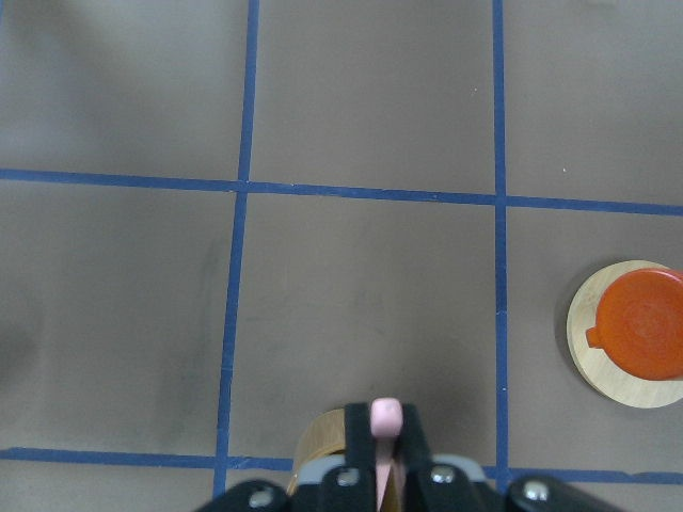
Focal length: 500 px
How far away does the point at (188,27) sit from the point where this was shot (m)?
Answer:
That's 0.469 metres.
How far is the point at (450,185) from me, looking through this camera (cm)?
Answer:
Estimated at 45.6 centimetres.
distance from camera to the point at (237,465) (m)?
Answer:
Roughly 0.414 metres.
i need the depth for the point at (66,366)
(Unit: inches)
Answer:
Somewhere near 16.5 inches.
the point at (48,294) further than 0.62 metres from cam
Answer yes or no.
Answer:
No
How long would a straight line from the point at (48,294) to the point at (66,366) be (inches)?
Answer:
My estimate is 2.5 inches.
